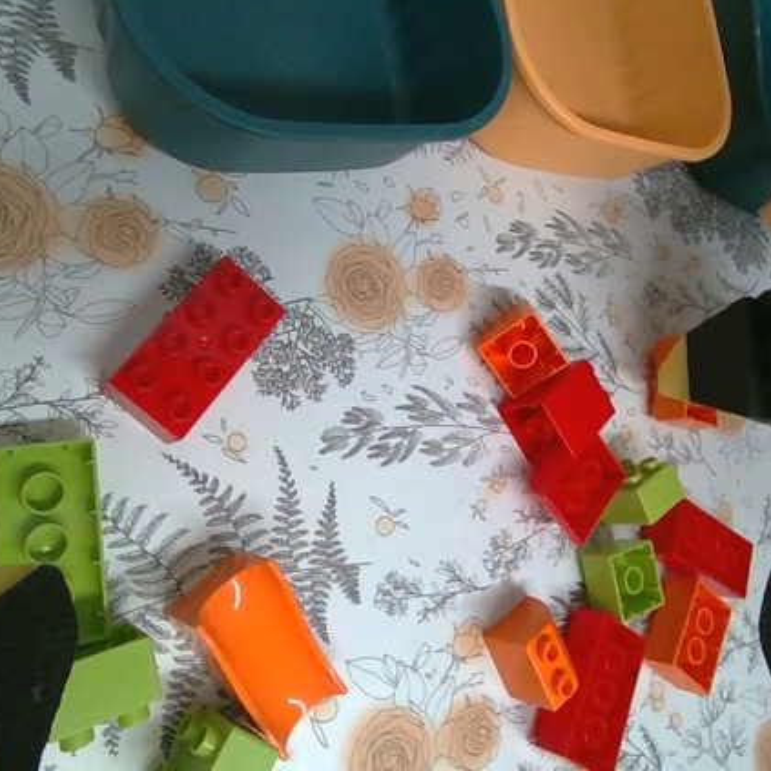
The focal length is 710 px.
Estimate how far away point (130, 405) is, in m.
0.24
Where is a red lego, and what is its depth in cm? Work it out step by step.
Position in the image: (179, 370)
Edges: (137, 418), (257, 285)
Size in the image = √((257 − 137)² + (418 − 285)²) = 179 px
Physical size ≈ 6.4 cm
Distance from the camera = focal length × physical size ÷ size in the image = 710 × 6.4 ÷ 179 = 25.4 cm
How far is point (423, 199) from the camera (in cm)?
34.5
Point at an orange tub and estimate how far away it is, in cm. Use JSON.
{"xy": [620, 82], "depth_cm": 43.9}
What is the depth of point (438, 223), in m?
0.35
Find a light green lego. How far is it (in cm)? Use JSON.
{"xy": [620, 571], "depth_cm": 34.2}
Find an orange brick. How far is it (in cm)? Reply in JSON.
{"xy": [527, 647], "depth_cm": 29.1}
